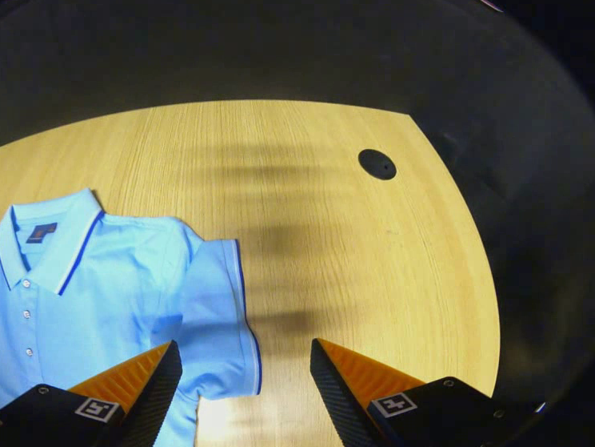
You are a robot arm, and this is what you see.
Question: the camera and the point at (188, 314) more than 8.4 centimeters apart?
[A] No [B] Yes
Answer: [B]

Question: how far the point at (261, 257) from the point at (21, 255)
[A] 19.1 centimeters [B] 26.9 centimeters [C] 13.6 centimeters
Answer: [B]

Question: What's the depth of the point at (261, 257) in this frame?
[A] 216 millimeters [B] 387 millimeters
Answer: [A]

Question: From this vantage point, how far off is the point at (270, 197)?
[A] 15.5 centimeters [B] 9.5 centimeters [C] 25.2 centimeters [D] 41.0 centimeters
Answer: [C]

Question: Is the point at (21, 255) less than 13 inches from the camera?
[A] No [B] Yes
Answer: [B]

